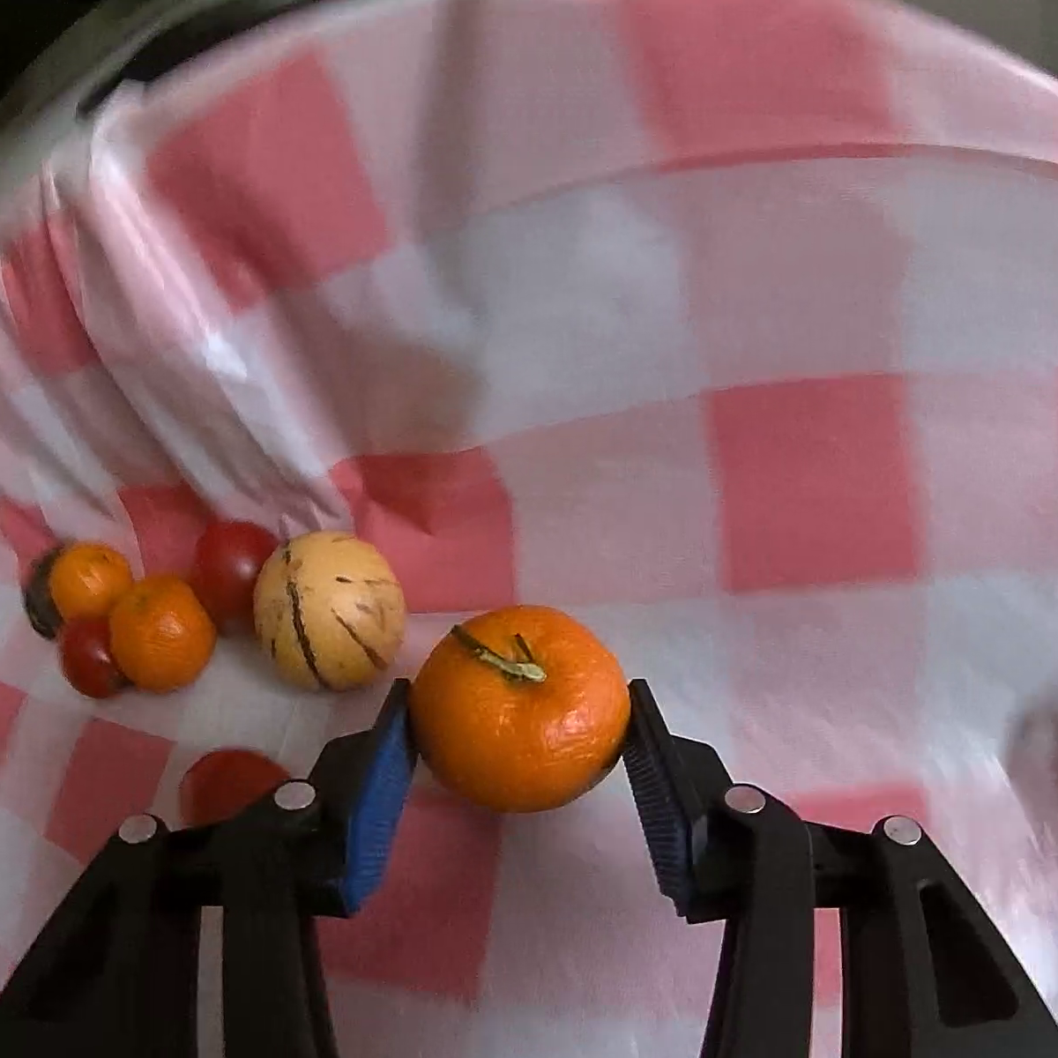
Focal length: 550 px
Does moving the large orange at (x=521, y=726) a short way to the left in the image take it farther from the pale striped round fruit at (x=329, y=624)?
No
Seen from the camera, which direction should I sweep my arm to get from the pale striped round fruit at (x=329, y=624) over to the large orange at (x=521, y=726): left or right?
Right
